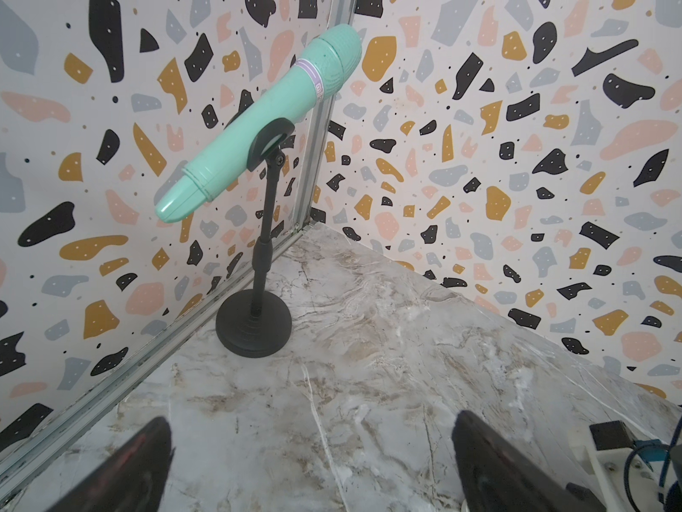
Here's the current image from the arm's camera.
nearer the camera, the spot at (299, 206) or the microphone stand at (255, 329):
the microphone stand at (255, 329)
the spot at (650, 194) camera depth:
47.2 cm
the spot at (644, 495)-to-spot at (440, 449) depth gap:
9.9 cm
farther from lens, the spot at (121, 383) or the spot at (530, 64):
the spot at (530, 64)
